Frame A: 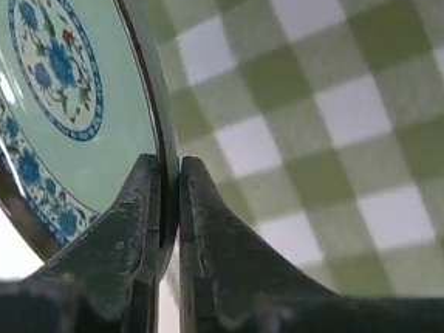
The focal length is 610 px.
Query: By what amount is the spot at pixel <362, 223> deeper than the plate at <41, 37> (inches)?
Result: 3.5
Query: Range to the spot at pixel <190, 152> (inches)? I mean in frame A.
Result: 11.5
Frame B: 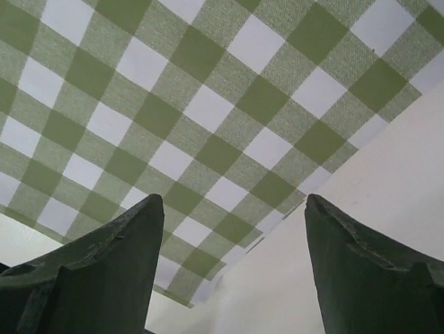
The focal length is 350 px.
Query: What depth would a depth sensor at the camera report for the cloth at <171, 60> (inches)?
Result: 8.2
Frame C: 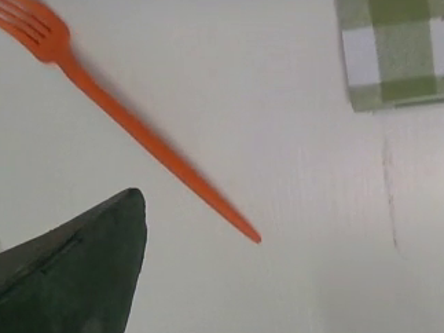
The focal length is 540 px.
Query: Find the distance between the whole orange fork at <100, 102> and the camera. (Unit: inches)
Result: 10.5
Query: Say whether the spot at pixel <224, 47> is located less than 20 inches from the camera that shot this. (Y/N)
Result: Y.
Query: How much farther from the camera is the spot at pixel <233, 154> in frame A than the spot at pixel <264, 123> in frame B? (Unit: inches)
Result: 2.3
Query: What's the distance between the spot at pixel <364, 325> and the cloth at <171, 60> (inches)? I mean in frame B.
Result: 6.8
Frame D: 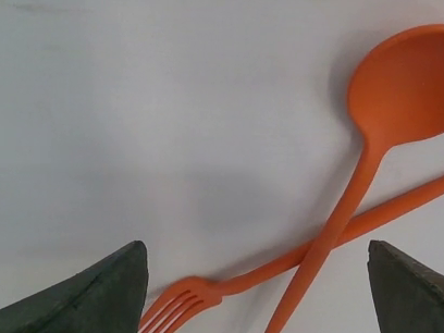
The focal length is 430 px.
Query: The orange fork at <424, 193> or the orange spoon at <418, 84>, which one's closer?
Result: orange spoon
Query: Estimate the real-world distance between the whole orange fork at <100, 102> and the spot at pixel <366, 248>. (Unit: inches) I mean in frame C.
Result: 5.9
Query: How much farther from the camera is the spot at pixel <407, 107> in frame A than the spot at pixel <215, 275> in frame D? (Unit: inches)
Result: 1.8
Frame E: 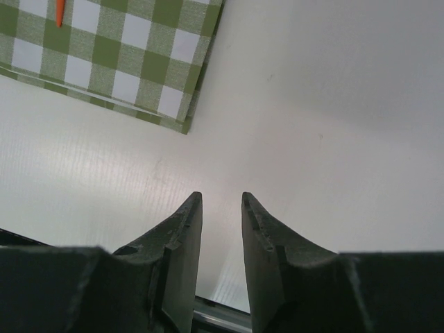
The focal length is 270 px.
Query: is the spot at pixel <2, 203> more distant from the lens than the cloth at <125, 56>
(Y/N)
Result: Y.
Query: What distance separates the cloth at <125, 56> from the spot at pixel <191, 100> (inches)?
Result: 2.9
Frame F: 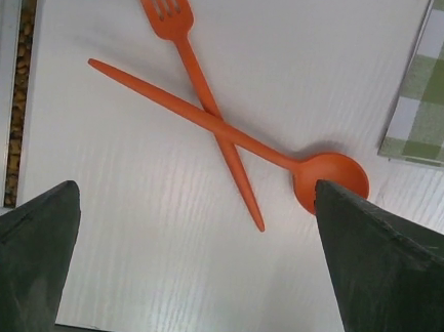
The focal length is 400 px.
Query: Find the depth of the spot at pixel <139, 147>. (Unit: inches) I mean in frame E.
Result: 10.7
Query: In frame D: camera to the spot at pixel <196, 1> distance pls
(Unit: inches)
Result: 5.0
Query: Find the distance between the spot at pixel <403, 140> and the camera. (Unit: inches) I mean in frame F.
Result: 9.8
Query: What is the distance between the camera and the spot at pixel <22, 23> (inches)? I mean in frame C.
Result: 10.5
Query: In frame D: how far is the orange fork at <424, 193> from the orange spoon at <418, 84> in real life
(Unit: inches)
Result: 2.0
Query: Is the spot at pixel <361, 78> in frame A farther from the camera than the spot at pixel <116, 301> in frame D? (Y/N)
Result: Y.
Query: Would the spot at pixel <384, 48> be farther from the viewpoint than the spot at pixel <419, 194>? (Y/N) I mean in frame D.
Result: N.
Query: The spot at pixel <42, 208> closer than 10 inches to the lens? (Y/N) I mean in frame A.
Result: Y.
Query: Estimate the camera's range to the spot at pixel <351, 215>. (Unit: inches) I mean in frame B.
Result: 10.3
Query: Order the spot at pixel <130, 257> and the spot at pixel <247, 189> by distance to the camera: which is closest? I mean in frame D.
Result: spot at pixel <130, 257>
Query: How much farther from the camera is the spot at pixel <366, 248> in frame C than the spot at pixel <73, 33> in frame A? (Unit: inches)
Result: 4.0
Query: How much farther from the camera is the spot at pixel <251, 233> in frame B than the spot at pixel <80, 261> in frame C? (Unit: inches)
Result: 6.6
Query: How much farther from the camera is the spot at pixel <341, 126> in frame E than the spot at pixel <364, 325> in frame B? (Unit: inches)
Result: 6.6
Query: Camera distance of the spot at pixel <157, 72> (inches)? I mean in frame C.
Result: 10.2
